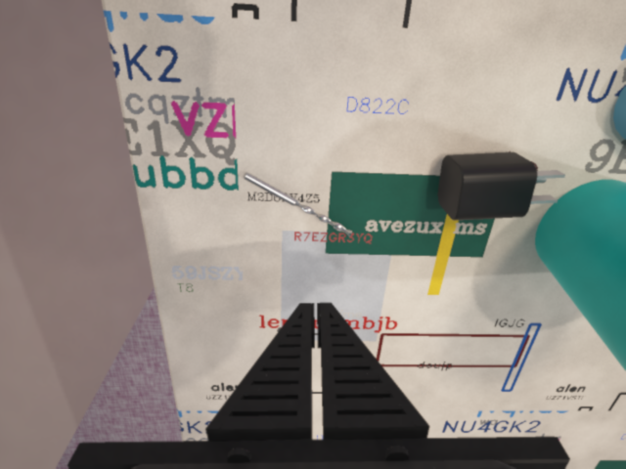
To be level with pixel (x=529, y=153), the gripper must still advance 3 inches.
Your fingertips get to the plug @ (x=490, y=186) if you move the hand 3 inches right, 1 inch up and 2 inches forward.
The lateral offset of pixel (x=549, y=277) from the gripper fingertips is 6 inches right.
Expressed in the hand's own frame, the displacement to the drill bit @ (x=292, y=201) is 0 inches left, 0 inches up and 3 inches forward.
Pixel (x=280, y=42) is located 5 inches from the end effector's fingertips.
